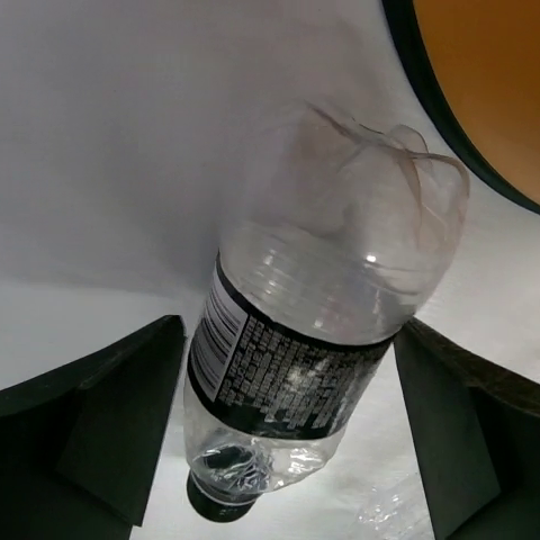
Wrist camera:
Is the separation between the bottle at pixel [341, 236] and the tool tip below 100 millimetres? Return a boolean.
True
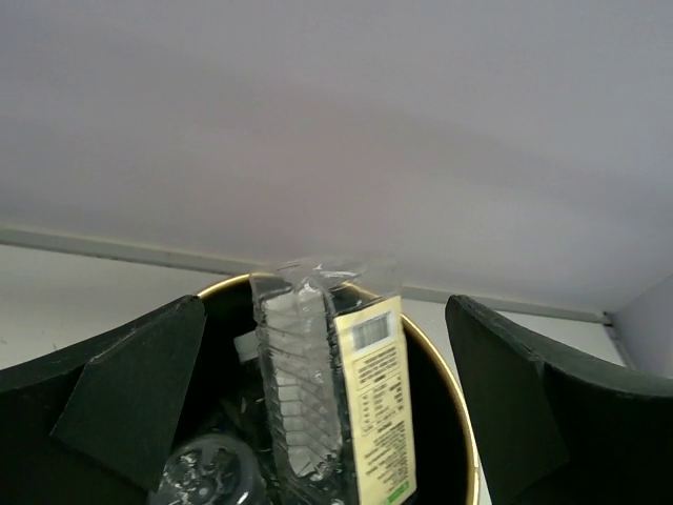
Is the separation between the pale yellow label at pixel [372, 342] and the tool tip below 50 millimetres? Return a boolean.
False
